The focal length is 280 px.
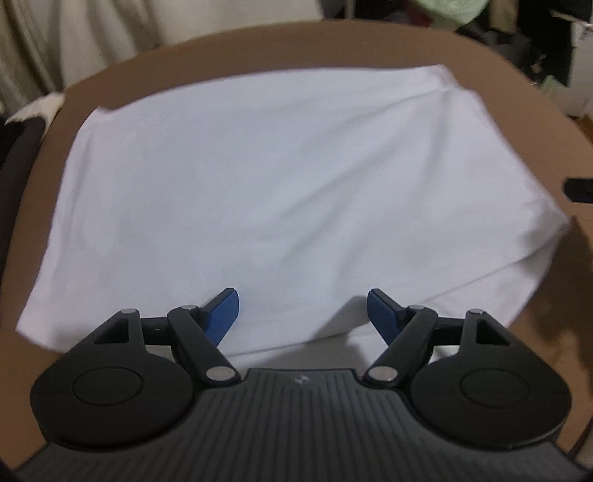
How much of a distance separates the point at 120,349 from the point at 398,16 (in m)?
1.175

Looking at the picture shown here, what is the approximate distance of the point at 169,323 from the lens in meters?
0.091

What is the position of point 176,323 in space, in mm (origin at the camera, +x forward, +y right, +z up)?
(88, -43, -28)

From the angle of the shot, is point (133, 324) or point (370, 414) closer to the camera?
point (370, 414)

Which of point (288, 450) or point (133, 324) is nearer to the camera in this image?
point (288, 450)

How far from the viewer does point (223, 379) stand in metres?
0.061

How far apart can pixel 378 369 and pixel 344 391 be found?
0.013 meters

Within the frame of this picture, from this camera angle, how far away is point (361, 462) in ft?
0.125

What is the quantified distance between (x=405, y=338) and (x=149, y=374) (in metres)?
0.076

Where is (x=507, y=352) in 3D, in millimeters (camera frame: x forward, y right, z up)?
(61, 63, -33)

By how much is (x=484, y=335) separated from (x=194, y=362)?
9.8 cm

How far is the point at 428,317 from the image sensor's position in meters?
0.096

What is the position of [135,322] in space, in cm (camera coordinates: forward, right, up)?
(8.3, -5.7, -2.8)

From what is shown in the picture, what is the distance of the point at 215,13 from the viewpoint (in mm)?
510

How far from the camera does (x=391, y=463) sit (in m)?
0.037

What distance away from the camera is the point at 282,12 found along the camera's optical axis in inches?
22.15

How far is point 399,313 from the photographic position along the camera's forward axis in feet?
0.359

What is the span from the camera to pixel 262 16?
55.6cm

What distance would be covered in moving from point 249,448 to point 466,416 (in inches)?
1.83

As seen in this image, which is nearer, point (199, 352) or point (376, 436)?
point (376, 436)
